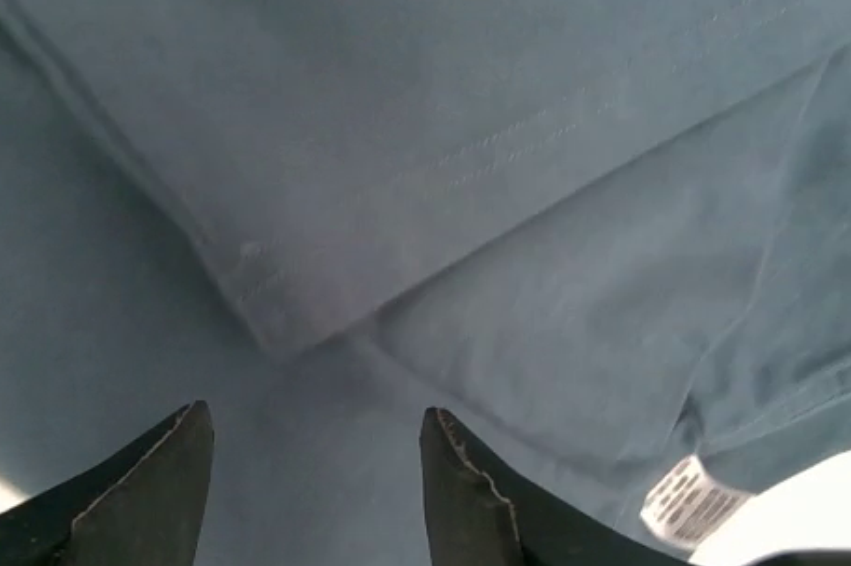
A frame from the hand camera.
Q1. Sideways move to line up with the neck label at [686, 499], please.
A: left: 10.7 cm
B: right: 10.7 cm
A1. B

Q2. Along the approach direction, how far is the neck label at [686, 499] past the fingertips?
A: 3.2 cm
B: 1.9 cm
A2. B

